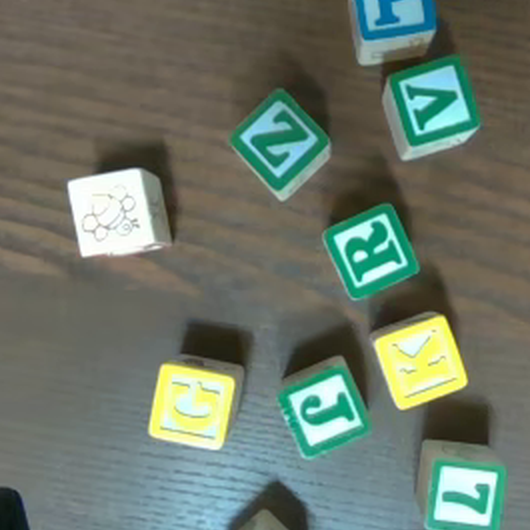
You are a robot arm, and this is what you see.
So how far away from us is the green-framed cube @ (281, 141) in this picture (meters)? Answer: approx. 0.25 m
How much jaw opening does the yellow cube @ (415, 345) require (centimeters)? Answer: approx. 3 cm
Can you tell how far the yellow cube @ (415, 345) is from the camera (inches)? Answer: approx. 10 in
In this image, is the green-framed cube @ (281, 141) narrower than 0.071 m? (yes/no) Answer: yes
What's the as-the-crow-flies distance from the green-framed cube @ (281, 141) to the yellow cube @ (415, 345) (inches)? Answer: approx. 4 in
